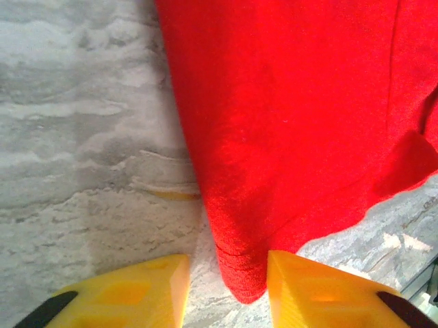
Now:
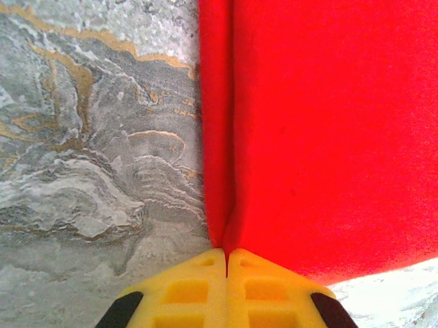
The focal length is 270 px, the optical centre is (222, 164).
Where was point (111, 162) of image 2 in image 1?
moved
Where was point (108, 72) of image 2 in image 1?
moved
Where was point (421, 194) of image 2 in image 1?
out of view
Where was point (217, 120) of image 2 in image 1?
moved
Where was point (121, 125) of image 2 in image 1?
moved
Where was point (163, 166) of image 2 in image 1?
moved
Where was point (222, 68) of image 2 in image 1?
moved
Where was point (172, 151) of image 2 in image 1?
moved
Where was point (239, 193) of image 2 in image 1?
moved
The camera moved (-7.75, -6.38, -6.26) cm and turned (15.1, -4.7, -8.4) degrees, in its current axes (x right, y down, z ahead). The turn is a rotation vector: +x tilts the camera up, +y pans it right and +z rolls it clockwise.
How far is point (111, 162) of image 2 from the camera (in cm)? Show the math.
In image 1: it moved, so can't triangulate
Depth ≈ 7.5 cm
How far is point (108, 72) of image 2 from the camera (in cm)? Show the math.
In image 1: it moved, so can't triangulate
Depth ≈ 7.0 cm
